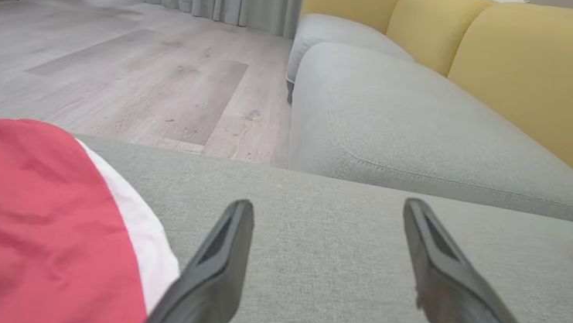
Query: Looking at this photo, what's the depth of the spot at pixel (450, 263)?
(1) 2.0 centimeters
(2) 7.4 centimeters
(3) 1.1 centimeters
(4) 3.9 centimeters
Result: (2) 7.4 centimeters
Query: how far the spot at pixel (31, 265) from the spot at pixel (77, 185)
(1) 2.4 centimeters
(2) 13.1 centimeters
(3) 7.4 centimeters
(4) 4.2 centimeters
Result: (3) 7.4 centimeters
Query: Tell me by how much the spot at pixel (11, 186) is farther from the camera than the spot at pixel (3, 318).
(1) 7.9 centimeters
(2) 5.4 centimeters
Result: (1) 7.9 centimeters
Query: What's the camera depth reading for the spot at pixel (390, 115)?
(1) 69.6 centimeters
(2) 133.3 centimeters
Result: (1) 69.6 centimeters
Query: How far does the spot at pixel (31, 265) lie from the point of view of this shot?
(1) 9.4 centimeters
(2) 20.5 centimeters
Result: (2) 20.5 centimeters
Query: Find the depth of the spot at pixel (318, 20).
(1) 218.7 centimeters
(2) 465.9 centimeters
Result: (1) 218.7 centimeters
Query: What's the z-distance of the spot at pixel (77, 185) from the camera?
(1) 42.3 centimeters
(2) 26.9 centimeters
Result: (2) 26.9 centimeters
